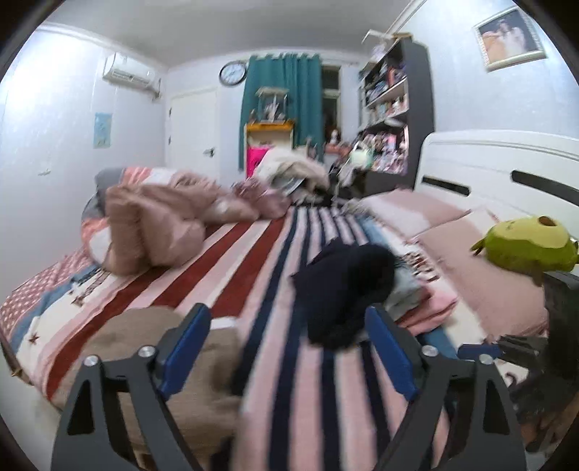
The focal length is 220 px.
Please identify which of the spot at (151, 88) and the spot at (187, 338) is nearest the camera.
The spot at (187, 338)
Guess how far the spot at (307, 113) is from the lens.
2606 mm
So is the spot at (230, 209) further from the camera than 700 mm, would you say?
Yes
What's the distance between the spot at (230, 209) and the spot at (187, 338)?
1011 mm
